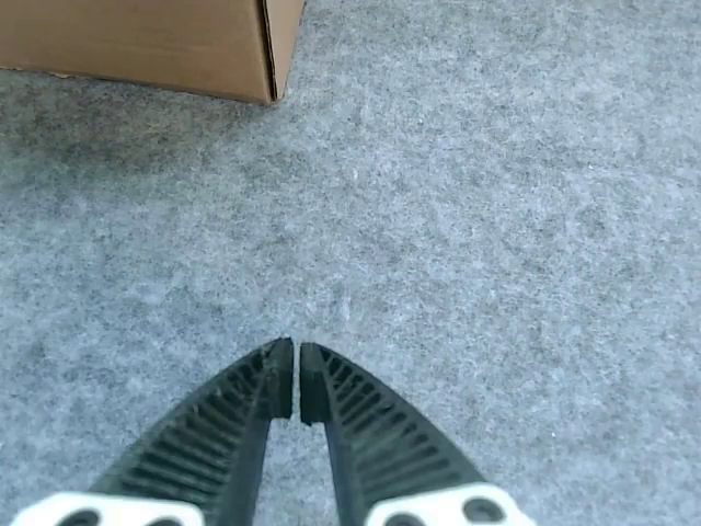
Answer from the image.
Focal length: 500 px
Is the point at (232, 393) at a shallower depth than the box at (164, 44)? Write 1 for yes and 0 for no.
1
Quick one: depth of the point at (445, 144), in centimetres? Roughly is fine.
19 centimetres
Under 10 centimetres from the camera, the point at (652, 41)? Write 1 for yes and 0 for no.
0
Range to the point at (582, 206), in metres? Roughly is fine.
0.18 metres
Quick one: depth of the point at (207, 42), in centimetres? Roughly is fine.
16 centimetres
